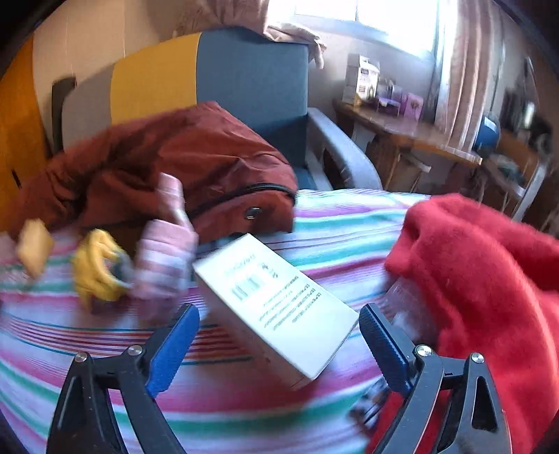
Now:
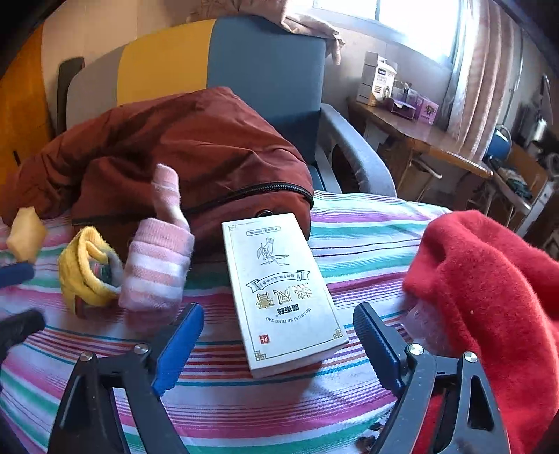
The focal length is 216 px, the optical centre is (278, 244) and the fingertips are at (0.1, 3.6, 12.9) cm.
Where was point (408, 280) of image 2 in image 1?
[389, 261]
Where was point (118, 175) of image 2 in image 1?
[122, 186]
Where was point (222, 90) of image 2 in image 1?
[210, 105]
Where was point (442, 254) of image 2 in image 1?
[420, 235]
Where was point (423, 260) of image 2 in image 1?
[403, 243]
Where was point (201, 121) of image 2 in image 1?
[193, 134]
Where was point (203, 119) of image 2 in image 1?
[194, 133]
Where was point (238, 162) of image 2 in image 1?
[227, 168]
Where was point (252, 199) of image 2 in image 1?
[241, 199]
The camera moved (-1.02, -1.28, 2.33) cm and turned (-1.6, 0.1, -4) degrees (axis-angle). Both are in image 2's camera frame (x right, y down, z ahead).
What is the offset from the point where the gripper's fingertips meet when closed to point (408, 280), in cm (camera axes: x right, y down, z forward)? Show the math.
Same point in image 1: (389, 261)
Lens distortion: too large to triangulate
Estimated depth ≈ 15.5 cm
Right of the camera ≈ 10.9 cm
Down from the camera ≈ 3.0 cm
Offset = (right, down, depth) - fingertips = (10.9, 3.0, 15.5) - (0.1, 3.6, 12.9) = (10.8, -0.6, 2.6) cm
Between the fingers? no
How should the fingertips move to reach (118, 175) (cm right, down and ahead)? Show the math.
Same point in image 1: (122, 186)
Lens distortion: too large to triangulate
Estimated depth ≈ 16.2 cm
Right of the camera ≈ -15.8 cm
Down from the camera ≈ -6.9 cm
Offset = (right, down, depth) - fingertips = (-15.8, -6.9, 16.2) - (0.1, 3.6, 12.9) = (-15.9, -10.5, 3.3) cm
Between the fingers? no
